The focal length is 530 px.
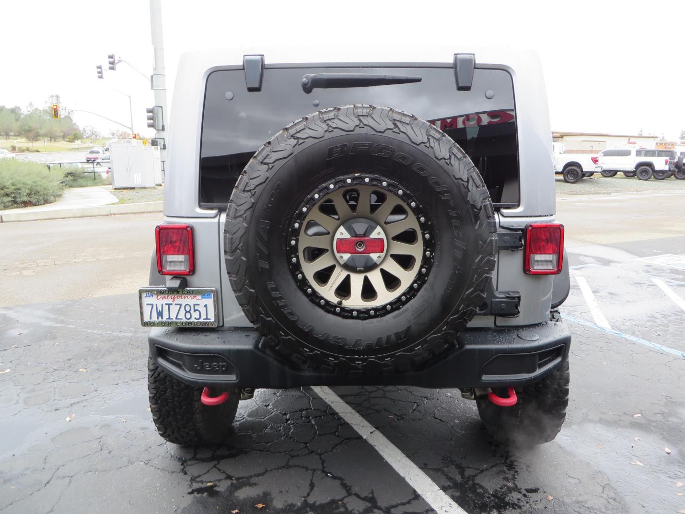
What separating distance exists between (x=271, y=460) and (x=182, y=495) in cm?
52

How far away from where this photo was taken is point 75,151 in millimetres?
71908

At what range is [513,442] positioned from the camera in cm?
306

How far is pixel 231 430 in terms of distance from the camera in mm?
3370

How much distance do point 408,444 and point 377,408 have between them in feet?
1.65

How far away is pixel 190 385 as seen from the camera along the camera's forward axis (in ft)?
8.62

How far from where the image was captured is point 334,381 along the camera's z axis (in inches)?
97.4

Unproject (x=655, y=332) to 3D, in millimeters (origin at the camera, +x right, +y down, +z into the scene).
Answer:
(3135, 761, 5334)

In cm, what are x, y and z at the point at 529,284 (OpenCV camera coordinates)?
(93, 14, 266)

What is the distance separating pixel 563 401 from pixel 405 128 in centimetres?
179

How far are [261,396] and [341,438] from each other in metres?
0.88

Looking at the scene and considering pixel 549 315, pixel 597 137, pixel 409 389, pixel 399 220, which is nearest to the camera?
pixel 399 220

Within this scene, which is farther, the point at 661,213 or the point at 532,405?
the point at 661,213

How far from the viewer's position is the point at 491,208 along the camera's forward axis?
2.23m

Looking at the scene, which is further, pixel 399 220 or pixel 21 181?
pixel 21 181

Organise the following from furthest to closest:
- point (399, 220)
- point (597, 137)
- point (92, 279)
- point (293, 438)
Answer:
point (597, 137) > point (92, 279) > point (293, 438) > point (399, 220)

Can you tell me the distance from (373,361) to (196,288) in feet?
3.16

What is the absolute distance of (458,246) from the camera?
7.22 ft

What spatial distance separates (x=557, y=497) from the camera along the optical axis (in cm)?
269

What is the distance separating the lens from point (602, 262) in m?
8.71

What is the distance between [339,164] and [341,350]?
78 cm

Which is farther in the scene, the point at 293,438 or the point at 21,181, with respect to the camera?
the point at 21,181

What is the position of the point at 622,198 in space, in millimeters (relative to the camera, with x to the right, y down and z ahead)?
(11638, -2438, 22097)
